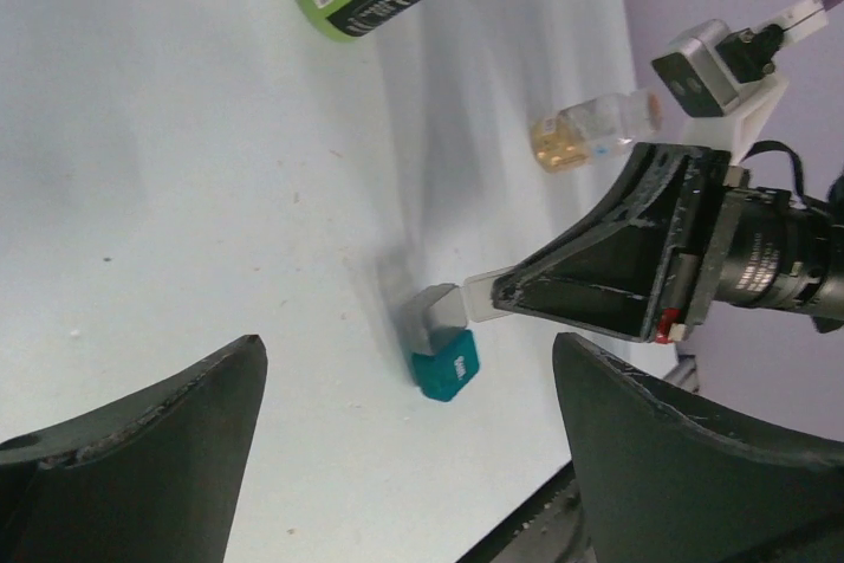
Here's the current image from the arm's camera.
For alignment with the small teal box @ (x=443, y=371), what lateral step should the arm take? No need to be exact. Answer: 2 cm right.
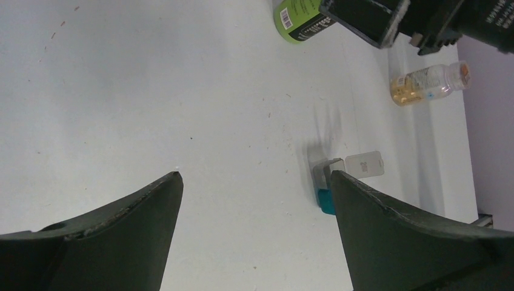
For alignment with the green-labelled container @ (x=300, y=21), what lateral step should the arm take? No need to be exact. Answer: 5 cm right.
